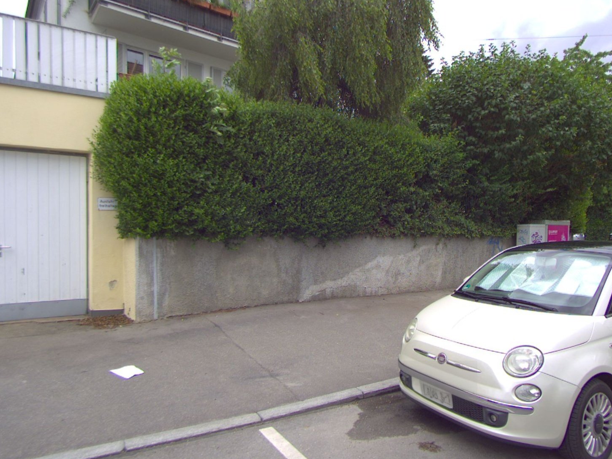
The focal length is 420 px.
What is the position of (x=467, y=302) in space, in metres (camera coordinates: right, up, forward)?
(1.39, -0.61, 3.53)

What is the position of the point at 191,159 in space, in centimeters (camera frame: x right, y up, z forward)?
(-172, 101, 633)

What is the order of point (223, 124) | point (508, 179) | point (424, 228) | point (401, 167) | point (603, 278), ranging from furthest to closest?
1. point (508, 179)
2. point (424, 228)
3. point (401, 167)
4. point (223, 124)
5. point (603, 278)

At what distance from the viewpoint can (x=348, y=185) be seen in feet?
24.5

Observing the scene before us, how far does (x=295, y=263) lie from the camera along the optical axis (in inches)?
289

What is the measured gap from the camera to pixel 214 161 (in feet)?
21.2

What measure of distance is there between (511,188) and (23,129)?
9.02 m

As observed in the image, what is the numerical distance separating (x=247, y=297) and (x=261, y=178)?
6.35 ft

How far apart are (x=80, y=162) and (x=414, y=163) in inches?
231

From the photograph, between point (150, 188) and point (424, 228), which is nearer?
point (150, 188)

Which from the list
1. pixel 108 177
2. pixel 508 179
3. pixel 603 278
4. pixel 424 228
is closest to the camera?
pixel 603 278

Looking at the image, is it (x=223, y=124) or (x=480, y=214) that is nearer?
(x=223, y=124)

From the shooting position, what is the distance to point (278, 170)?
22.8 ft

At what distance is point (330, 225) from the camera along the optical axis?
24.3 feet

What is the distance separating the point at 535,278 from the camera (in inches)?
153

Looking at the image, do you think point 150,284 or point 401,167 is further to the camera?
point 401,167

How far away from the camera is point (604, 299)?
305cm

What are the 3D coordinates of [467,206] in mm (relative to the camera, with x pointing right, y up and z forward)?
(3717, 498, 9422)

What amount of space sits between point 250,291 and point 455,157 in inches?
207

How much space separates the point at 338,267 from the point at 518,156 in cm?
567

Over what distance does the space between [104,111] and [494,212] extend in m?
8.16

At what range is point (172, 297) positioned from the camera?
638 cm

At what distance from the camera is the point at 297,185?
7182mm
